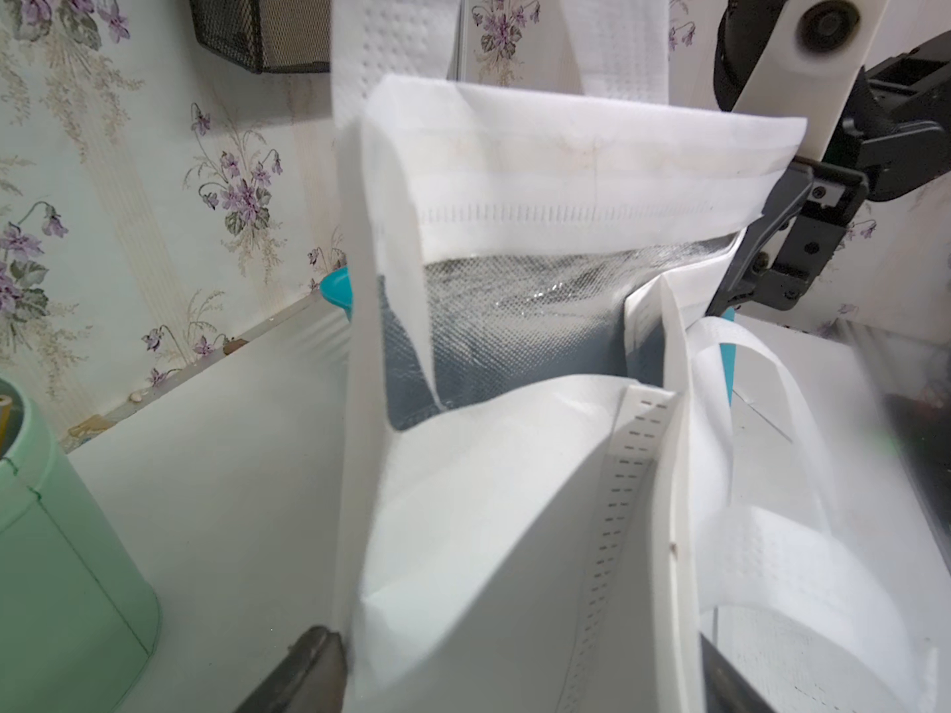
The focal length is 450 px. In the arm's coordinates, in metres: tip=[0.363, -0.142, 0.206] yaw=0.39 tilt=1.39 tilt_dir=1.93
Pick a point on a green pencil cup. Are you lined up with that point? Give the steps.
Green pencil cup: pixel (16, 601)
Going straight down, the gripper lands: below the picture
Error right in the picture ~ -0.181 m
Error up in the picture ~ 0.049 m
Picture right, in the arm's axes = (cos(yaw), sin(yaw)) = (cos(0.39), sin(0.39)) = (0.925, 0.380)
Picture up, in the arm's axes = (-sin(yaw), cos(yaw)) = (-0.380, 0.925)
Move = error right * picture right + error up * picture up = -0.181 * (0.925, 0.380) + 0.049 * (-0.380, 0.925) = (-0.186, -0.023) m
New position = tip + move = (0.363, -0.142) + (-0.186, -0.023) = (0.177, -0.165) m
Distance to move = sqrt((-0.186)**2 + (-0.023)**2) = 0.187 m
Lined up (within 0.02 m)? 0.187 >= 0.02, so no
